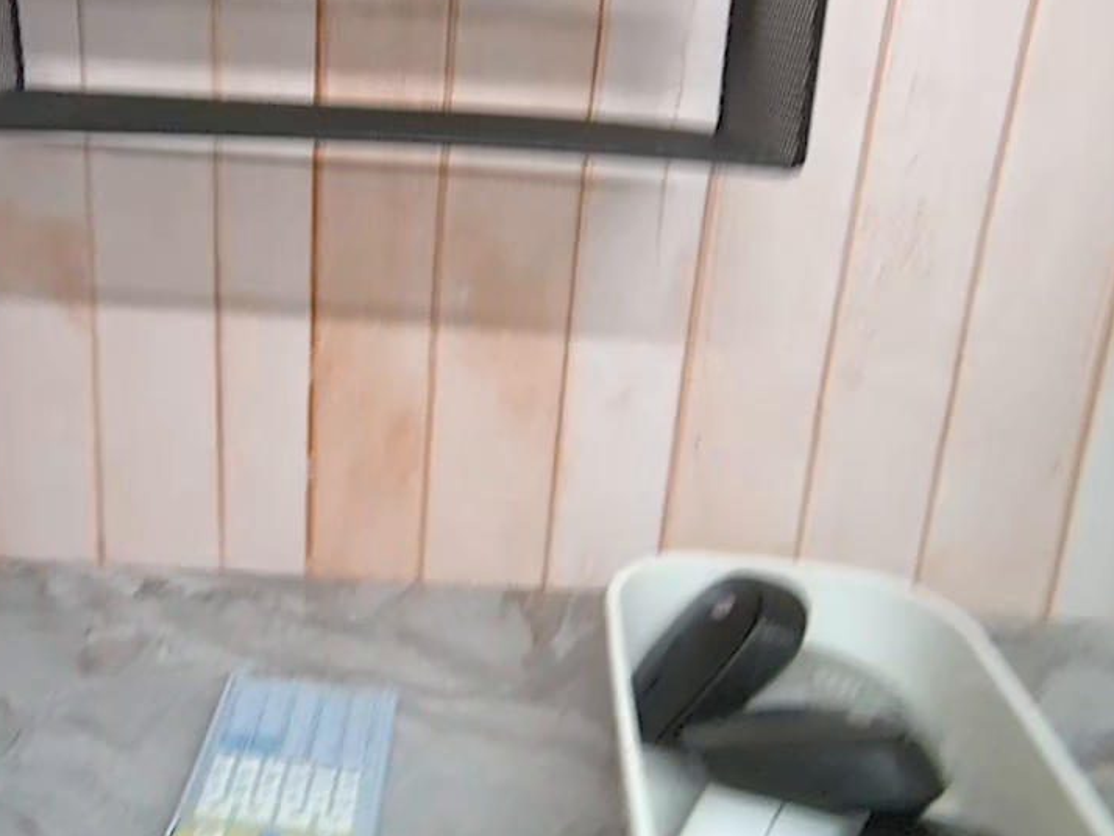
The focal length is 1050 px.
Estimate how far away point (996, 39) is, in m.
0.510
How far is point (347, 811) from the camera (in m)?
0.416
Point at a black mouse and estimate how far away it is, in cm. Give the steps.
Position in the image: (716, 657)
Edges: (637, 728), (789, 586)
Size in the image = sqrt((789 - 637)**2 + (728 - 586)**2) = 208 px
Physical size ~ 8.9 cm
Depth = focal length * physical size / size in the image = 1050 * 8.9 / 208 = 44.9 cm
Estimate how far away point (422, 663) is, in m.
0.532
